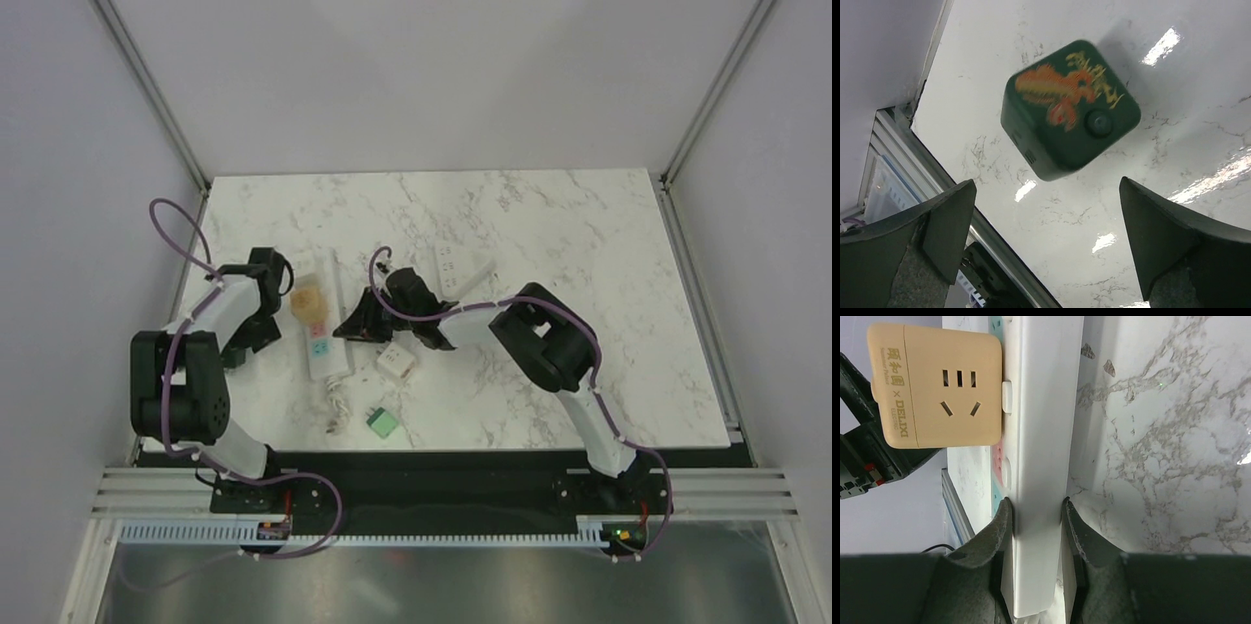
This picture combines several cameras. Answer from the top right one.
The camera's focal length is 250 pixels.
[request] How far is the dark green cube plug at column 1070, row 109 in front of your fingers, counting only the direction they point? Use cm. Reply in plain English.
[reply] The along-axis distance from the fingertips to the dark green cube plug at column 1070, row 109 works out to 1.4cm.
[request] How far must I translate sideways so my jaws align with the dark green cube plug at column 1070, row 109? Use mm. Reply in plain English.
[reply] The lateral offset of the dark green cube plug at column 1070, row 109 from the gripper fingertips is 12mm right.
